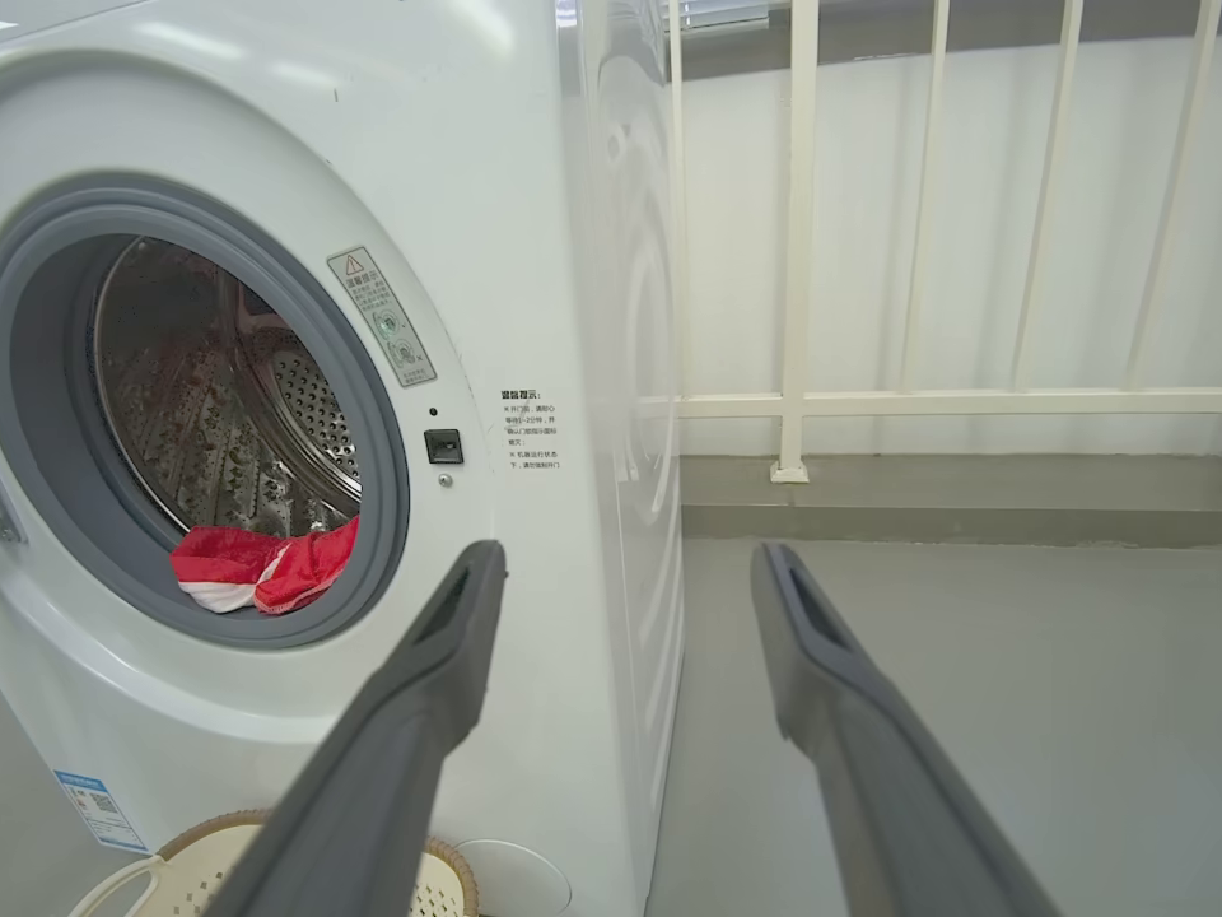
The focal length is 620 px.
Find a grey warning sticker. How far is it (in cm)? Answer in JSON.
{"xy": [355, 269], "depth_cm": 34.2}
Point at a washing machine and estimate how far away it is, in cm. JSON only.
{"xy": [231, 250], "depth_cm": 34.9}
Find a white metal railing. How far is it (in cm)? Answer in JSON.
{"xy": [791, 405], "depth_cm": 111.2}
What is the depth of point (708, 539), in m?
1.117
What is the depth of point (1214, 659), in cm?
73.5
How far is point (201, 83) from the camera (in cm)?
30.8
